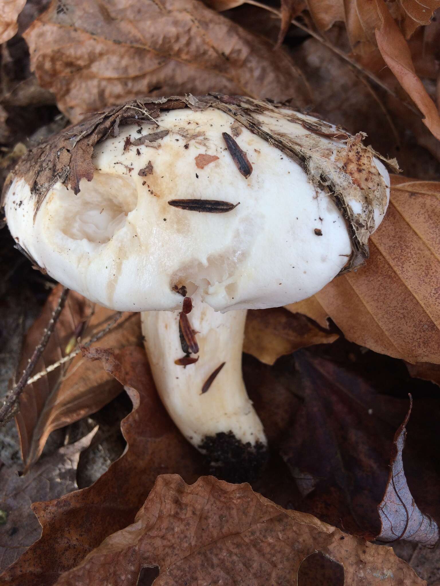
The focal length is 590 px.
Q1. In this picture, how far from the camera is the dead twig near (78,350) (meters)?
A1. 0.122

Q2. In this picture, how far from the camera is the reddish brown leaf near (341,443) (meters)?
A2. 0.121

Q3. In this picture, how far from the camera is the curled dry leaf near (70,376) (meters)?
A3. 0.124

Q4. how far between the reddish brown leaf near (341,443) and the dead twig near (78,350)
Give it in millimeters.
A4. 58

